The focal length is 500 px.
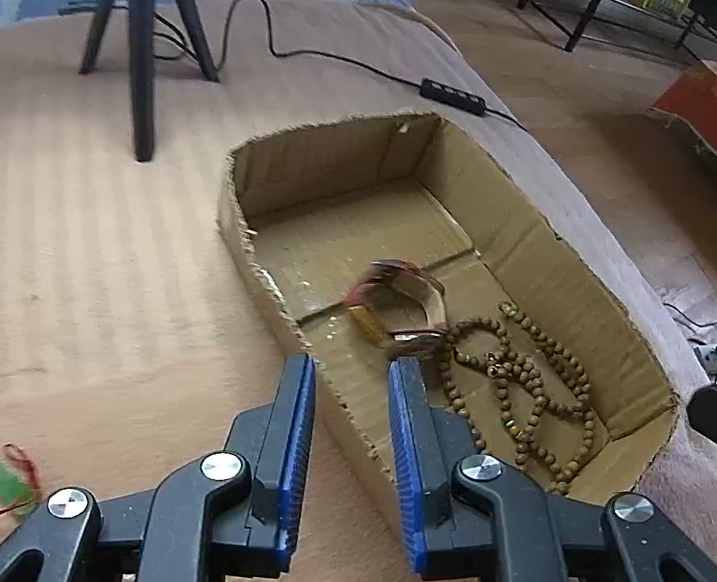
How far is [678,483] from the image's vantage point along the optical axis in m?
0.287

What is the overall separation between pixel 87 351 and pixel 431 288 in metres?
0.196

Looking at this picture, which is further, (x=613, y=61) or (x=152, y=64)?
(x=613, y=61)

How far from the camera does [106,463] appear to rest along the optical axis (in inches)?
8.31

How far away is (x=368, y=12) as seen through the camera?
0.543 meters

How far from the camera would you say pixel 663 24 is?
2142 mm

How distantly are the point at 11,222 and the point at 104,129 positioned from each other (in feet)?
0.356

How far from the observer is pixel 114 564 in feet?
0.220

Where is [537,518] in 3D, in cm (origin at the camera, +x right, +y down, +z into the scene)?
(2.7, 3.5, 6.9)

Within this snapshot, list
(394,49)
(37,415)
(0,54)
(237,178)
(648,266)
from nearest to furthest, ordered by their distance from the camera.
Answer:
(37,415) → (237,178) → (0,54) → (394,49) → (648,266)

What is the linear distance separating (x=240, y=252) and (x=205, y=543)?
0.207 meters

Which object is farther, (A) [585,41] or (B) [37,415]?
(A) [585,41]

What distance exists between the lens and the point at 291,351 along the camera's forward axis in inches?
9.50

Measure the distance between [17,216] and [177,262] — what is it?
11.7cm

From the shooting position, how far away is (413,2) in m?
1.440

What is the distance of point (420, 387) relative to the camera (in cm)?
10.9

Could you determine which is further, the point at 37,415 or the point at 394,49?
the point at 394,49

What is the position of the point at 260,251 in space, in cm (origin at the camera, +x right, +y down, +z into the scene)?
(-5.9, -2.4, 29.9)

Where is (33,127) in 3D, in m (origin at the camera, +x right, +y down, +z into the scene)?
(-0.250, -0.120, 0.313)

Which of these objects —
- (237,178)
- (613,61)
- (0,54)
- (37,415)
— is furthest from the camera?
(613,61)

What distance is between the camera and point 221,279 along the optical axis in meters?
0.287

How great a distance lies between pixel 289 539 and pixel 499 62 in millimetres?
1500

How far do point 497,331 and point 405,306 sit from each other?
62 mm
